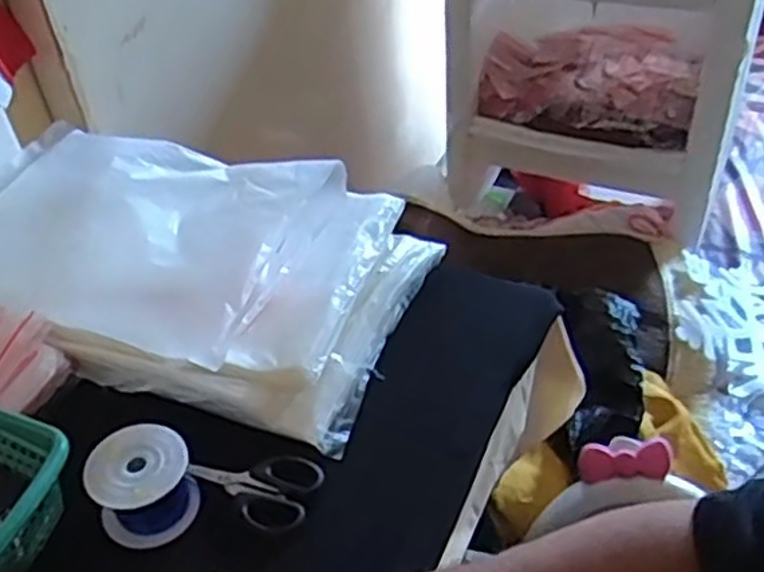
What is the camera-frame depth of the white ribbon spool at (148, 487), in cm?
56.3
